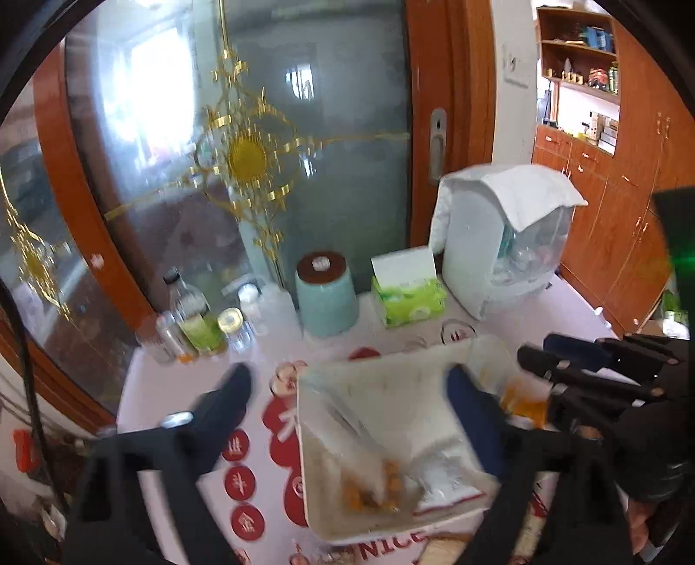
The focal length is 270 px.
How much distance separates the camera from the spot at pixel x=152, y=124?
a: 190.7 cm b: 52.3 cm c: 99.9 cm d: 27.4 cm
d: 27.4 cm
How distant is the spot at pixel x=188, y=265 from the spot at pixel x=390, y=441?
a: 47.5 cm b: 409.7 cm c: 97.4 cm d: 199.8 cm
a: 47.5 cm
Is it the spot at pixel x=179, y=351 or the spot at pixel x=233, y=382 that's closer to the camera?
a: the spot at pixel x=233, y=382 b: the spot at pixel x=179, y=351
a: the spot at pixel x=233, y=382
